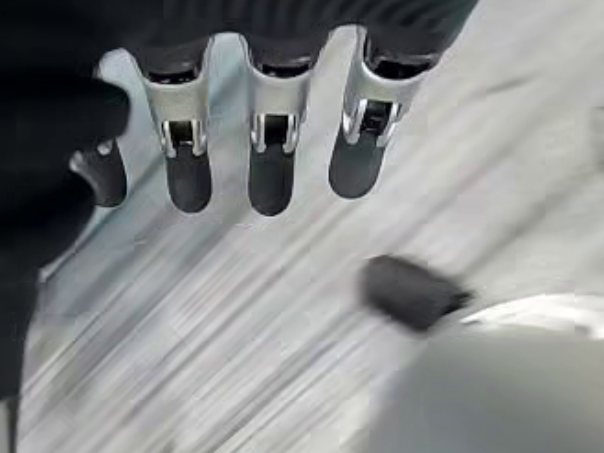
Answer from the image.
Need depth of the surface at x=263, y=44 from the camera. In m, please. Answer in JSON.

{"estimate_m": 0.107}

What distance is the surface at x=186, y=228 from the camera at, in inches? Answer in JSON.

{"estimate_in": 27.2}

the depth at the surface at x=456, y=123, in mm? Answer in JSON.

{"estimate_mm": 638}

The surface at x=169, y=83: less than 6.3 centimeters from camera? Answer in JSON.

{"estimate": false}

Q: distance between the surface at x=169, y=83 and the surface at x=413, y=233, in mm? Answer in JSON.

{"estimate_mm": 519}

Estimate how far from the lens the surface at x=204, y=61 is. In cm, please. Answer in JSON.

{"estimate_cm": 12.8}

